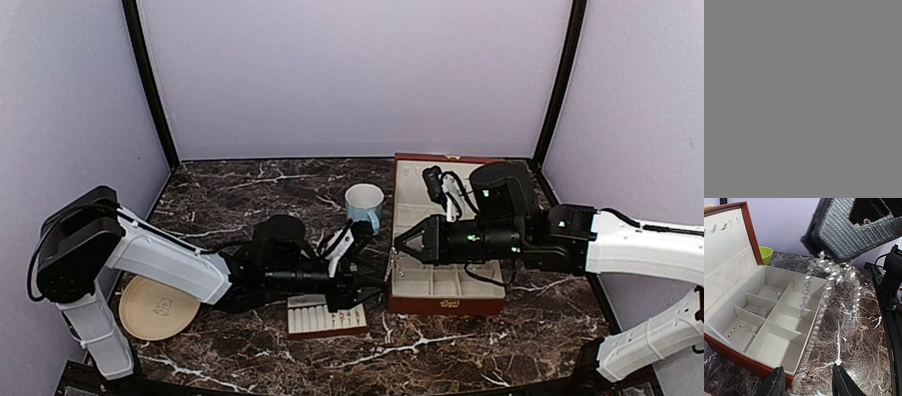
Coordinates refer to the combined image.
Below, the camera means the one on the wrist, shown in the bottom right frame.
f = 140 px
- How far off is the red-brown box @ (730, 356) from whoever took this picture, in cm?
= 18.6
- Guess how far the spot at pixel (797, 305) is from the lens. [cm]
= 33.4
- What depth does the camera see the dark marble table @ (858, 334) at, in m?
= 0.281
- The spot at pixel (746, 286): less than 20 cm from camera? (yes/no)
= no
